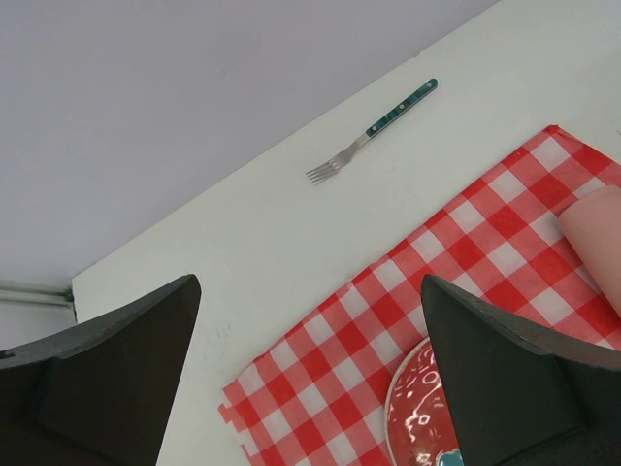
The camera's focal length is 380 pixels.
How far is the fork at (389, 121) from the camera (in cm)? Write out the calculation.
Real span: about 21.5 cm
Edge pixels: (310, 181), (437, 86)
Span in pixels = sqrt((437 - 310)^2 + (181 - 86)^2) = 159 px
Depth = focal length * real span / span in pixels = 380 * 21.5 / 159 = 51.4 cm
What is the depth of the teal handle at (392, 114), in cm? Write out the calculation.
Real span: about 11.6 cm
Edge pixels: (368, 134), (437, 80)
Span in pixels = sqrt((437 - 368)^2 + (134 - 80)^2) = 88 px
Depth = focal length * real span / span in pixels = 380 * 11.6 / 88 = 50.1 cm
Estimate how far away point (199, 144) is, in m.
0.53
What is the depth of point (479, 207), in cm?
45.3
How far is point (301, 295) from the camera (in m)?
0.51
